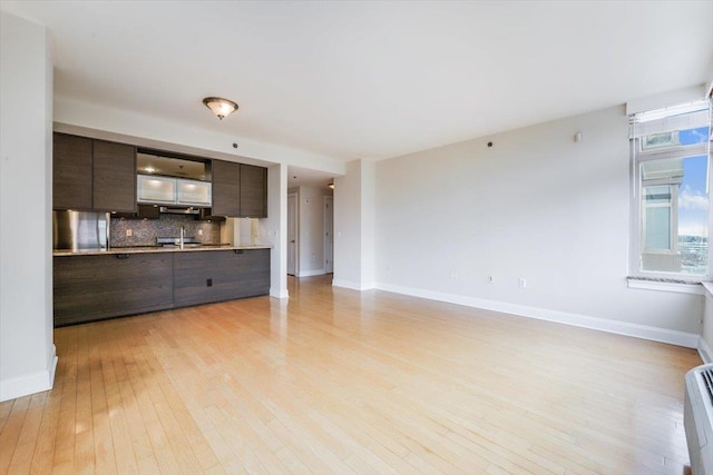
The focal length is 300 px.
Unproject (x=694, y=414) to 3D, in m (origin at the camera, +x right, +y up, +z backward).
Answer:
(1.48, -0.77, -1.30)

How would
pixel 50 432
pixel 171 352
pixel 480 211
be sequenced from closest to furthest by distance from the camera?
pixel 50 432
pixel 171 352
pixel 480 211

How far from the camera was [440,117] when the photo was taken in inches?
154

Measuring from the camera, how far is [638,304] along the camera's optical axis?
3371mm

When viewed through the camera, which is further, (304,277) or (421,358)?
(304,277)

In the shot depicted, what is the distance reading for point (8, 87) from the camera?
6.72 feet

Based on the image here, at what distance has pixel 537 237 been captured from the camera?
13.5ft

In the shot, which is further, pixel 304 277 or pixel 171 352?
pixel 304 277

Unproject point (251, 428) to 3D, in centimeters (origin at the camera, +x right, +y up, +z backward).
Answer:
(-62, -114, -177)

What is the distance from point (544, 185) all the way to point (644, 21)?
2.16 meters

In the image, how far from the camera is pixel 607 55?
2514 millimetres

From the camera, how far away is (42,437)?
1688mm

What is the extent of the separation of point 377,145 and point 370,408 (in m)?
4.21

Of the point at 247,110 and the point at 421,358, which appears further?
the point at 247,110

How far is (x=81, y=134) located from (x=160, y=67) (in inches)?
77.9

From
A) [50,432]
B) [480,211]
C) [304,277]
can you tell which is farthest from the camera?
[304,277]

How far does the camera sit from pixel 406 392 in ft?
7.23

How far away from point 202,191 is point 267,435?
14.0 ft

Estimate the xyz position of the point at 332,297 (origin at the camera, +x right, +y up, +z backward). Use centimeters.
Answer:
(-43, -108, -534)

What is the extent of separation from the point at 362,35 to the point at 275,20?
640 millimetres

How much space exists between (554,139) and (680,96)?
115 centimetres

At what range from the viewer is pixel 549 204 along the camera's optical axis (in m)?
4.01

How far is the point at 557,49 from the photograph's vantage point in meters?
2.43
